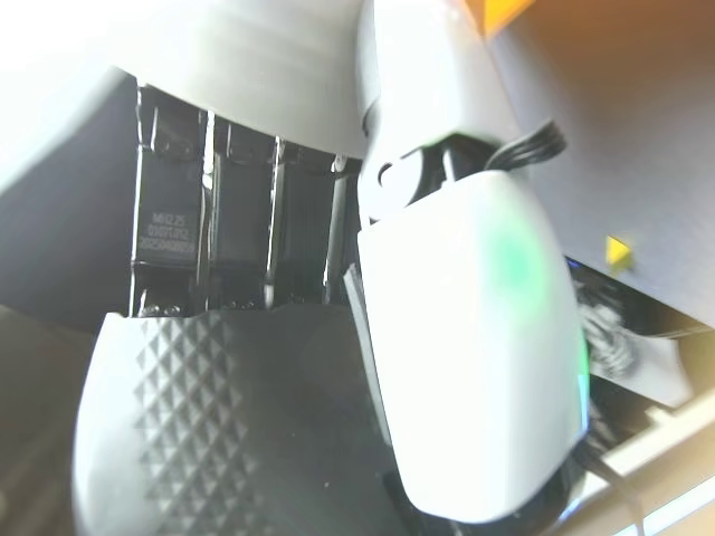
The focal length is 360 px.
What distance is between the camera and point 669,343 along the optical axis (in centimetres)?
108.5

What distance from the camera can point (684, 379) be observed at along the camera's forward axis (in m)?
1.04

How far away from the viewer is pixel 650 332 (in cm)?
112.3

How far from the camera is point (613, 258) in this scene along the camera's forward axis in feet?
1.39

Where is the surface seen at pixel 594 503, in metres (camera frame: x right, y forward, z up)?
(0.333, 0.482, -0.306)

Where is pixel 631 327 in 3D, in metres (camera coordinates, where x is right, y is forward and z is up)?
(0.917, 1.164, -0.136)

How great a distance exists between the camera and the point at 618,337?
4.008 feet

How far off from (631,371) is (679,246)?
1.18 metres

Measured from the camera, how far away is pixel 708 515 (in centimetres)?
40.6

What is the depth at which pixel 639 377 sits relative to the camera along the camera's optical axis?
121.1 centimetres

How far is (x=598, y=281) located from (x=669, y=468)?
89.9cm

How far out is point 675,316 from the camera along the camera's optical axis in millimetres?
1060

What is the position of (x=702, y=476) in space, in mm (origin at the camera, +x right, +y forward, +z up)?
(452, 437, -249)

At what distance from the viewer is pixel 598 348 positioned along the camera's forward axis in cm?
131.2
